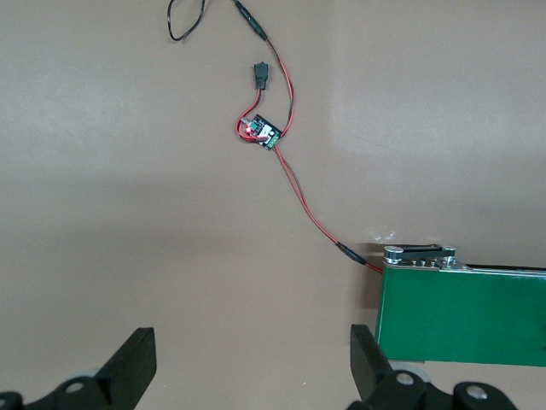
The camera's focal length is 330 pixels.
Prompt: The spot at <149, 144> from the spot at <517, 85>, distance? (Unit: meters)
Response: Close to 0.587 meters.

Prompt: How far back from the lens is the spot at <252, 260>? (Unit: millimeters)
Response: Maybe 559 millimeters.

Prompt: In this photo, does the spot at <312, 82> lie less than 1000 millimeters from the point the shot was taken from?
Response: yes

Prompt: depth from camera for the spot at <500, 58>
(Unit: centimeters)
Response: Its depth is about 50.7 centimeters.

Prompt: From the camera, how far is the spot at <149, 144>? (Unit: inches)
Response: Roughly 20.6 inches from the viewpoint.

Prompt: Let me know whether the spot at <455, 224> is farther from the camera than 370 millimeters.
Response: yes

